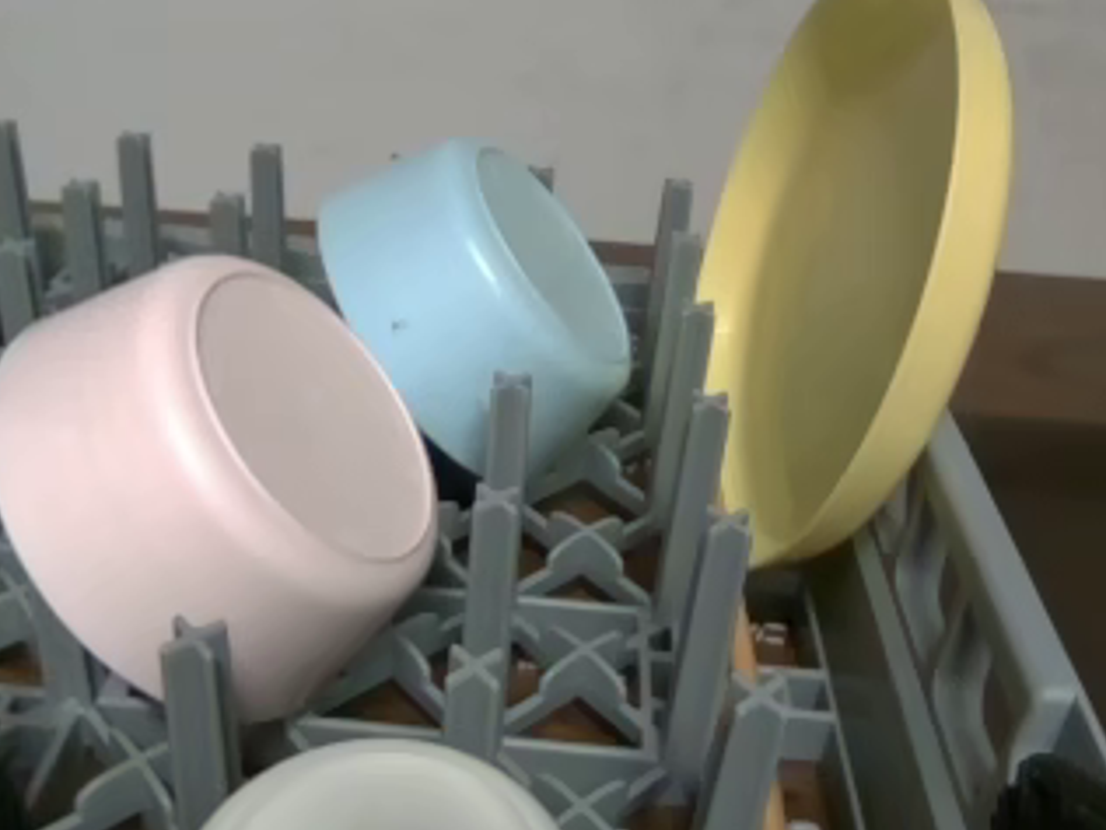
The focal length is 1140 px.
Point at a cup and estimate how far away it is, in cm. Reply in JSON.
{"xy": [204, 457], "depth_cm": 24.2}
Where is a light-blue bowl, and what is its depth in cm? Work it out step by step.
Position in the image: (477, 299)
Edge pixels: (389, 168), (575, 435)
Apparent size = √((575 - 389)² + (435 - 168)²) = 325 px
Physical size ≈ 10.2 cm
Depth = focal length · physical size / apparent size = 1140 · 10.2 / 325 = 35.8 cm
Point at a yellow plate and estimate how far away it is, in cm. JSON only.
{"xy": [866, 194], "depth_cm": 35.2}
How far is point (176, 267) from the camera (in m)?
0.276
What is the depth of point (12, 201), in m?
0.412
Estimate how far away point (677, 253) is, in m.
0.392
